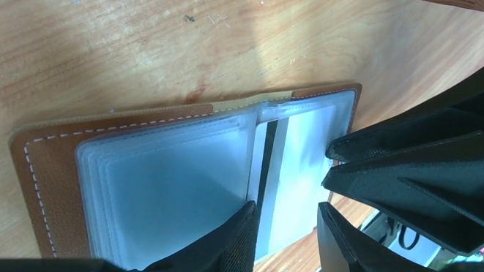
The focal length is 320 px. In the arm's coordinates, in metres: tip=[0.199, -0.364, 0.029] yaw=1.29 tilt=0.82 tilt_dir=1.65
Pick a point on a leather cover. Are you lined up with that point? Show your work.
Leather cover: at (45, 142)
Where the gripper would land if lowered straight down: (263, 189)
Gap right in the picture ≈ -0.074 m
Gap up in the picture ≈ 0.058 m
Picture right, in the arm's axes = (cos(yaw), sin(yaw)) = (cos(1.29), sin(1.29)) = (0.277, 0.961)
Picture up, in the arm's axes = (-sin(yaw), cos(yaw)) = (-0.961, 0.277)
Move = gap right * picture right + gap up * picture up = -0.074 * (0.277, 0.961) + 0.058 * (-0.961, 0.277) = (-0.076, -0.055) m
Target = tip + move = (0.199, -0.364) + (-0.076, -0.055) = (0.123, -0.419) m
Distance to move = sqrt((-0.076)^2 + (-0.055)^2) = 0.094 m
Lined up (within 0.02 m)? 0.094 >= 0.02, so no
